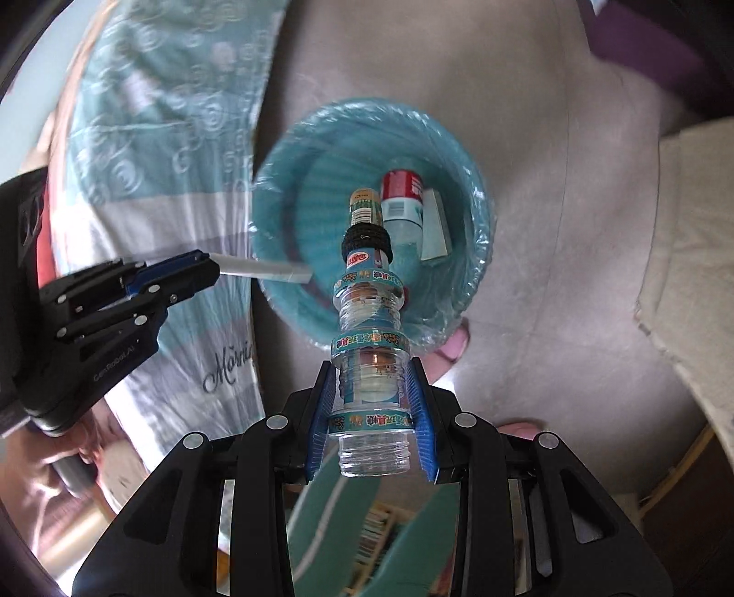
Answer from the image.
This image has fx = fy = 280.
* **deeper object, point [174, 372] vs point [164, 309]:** point [174, 372]
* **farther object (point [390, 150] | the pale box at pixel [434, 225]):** the pale box at pixel [434, 225]
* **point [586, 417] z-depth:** 442 mm
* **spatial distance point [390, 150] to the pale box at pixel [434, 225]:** 123 mm
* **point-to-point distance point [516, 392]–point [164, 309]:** 585 mm
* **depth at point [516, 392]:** 496 mm
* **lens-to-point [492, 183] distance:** 401 mm
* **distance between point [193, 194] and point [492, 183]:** 471 mm
